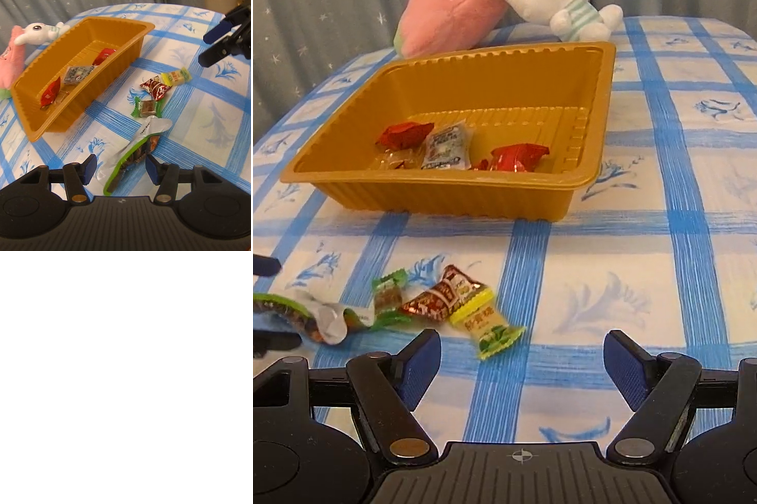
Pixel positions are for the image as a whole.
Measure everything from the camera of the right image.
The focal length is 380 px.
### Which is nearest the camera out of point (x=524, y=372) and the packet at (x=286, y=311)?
Point (x=524, y=372).

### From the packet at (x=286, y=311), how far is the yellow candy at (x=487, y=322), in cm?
Roughly 14.5 cm.

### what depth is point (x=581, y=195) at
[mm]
Roughly 292 mm.

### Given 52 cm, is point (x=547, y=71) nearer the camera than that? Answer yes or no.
Yes.

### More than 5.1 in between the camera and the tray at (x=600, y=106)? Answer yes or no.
Yes.

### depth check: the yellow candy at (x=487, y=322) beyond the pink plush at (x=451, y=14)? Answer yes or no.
No.

